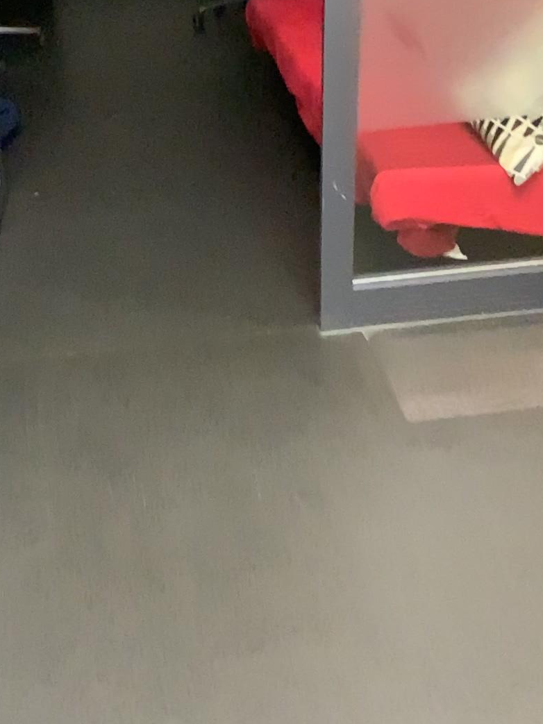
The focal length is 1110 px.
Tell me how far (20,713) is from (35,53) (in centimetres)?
361

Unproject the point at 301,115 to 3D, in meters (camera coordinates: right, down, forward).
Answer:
(0.10, -0.78, 3.46)

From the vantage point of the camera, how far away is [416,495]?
2221 millimetres

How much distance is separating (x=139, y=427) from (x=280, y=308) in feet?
1.95

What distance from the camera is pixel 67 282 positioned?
2989 mm

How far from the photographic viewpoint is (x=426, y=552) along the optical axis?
6.82 ft

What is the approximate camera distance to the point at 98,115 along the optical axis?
413 centimetres

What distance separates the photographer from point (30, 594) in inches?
78.5

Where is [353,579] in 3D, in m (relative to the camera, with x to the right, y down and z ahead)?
(0.15, 0.39, 2.02)

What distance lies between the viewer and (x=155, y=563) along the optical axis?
2067 millimetres

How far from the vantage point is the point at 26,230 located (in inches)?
129

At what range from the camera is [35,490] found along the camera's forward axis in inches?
88.7

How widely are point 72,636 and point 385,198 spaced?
1.33 meters

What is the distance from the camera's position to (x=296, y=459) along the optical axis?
7.64ft

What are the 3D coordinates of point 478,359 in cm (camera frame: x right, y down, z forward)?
(48, -1, 262)
